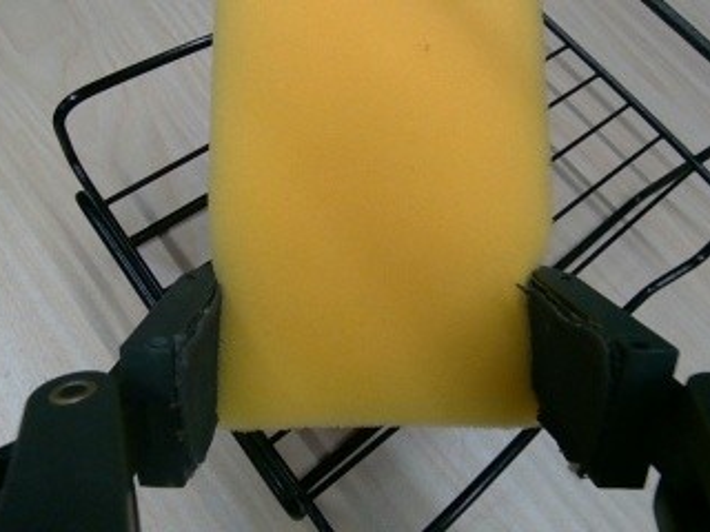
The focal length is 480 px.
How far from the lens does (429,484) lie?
16.4 cm

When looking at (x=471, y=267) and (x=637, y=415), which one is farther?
(x=471, y=267)

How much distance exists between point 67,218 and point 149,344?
0.450 feet

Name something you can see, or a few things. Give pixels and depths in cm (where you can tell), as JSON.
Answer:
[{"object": "yellow sponge", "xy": [376, 198], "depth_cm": 9.4}, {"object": "wire rack", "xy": [118, 187]}]

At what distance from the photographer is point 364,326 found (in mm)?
93

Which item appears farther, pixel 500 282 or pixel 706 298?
pixel 706 298

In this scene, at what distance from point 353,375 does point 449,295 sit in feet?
0.08

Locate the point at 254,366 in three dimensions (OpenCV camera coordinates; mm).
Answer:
(-19, 19, 92)

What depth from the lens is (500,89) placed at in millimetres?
97

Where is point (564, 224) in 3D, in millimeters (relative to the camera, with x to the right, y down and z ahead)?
(92, -18, 216)

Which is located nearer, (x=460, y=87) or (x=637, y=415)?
(x=637, y=415)

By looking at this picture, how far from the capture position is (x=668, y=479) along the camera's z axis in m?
0.07

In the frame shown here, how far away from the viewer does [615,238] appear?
0.651ft

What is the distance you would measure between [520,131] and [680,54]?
0.813 feet

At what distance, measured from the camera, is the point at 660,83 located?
0.863 feet

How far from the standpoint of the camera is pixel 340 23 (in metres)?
0.10

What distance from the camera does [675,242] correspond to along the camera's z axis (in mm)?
222
